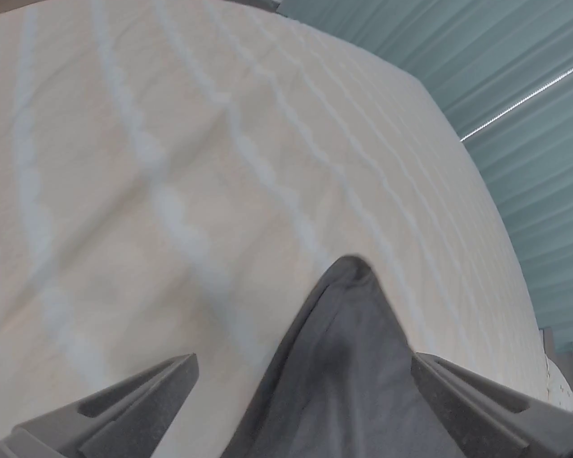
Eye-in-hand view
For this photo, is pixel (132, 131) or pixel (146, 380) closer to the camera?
Pixel (146, 380)

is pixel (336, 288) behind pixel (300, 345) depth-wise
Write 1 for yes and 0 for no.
1

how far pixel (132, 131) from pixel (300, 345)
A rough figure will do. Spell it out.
One hundred seventy-five millimetres

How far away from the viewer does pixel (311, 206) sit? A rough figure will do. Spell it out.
One hundred eighty-seven millimetres

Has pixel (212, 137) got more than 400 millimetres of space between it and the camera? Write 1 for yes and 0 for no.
0

